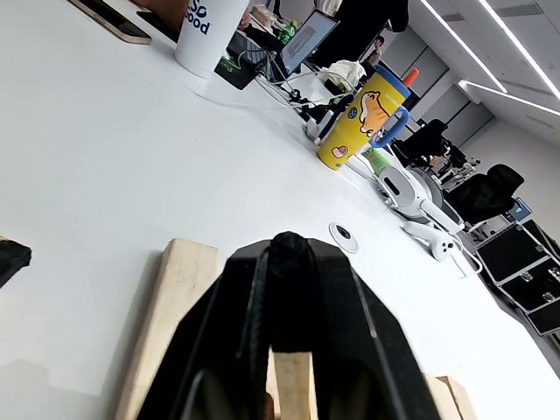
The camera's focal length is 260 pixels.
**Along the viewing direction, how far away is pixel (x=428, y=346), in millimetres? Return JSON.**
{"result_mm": 339}

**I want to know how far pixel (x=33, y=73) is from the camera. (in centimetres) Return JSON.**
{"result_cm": 24.2}

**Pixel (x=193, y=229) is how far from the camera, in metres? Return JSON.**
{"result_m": 0.231}

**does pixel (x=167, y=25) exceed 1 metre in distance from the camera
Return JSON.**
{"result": false}

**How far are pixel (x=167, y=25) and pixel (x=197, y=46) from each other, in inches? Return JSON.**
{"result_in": 7.1}

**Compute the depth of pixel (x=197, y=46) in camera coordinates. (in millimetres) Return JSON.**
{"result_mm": 461}

